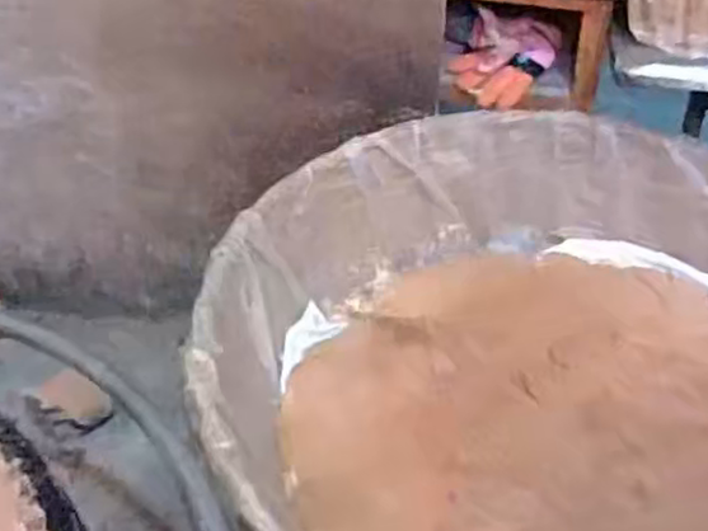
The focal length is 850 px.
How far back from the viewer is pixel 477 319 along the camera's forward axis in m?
1.077

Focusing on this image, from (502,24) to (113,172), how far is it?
2.109 feet

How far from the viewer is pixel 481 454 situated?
959mm

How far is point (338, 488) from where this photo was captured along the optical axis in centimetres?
92.3

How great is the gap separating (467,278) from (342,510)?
0.357m

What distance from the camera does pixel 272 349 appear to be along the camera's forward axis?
98.0cm

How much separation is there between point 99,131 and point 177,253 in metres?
0.226

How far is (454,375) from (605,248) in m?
0.299

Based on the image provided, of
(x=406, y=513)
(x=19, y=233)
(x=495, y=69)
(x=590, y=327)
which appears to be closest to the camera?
(x=406, y=513)

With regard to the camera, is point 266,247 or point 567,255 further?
point 567,255

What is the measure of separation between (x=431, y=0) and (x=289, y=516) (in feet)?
2.140

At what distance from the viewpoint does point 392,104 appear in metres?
1.186

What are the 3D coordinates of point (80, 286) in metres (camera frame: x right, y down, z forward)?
(-0.445, 0.030, 1.429)

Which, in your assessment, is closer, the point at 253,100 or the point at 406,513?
the point at 406,513

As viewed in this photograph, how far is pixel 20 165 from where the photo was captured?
4.439ft

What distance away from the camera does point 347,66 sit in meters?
1.169

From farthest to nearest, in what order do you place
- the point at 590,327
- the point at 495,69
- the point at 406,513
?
1. the point at 495,69
2. the point at 590,327
3. the point at 406,513

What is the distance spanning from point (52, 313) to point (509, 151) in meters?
0.797

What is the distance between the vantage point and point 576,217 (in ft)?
3.959

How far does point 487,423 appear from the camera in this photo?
0.984 m

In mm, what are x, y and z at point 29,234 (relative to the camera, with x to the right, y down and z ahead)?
(-522, -54, 1404)

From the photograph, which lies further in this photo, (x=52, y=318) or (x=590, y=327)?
(x=52, y=318)

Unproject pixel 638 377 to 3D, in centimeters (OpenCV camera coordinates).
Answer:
(34.4, 13.4, 103.3)
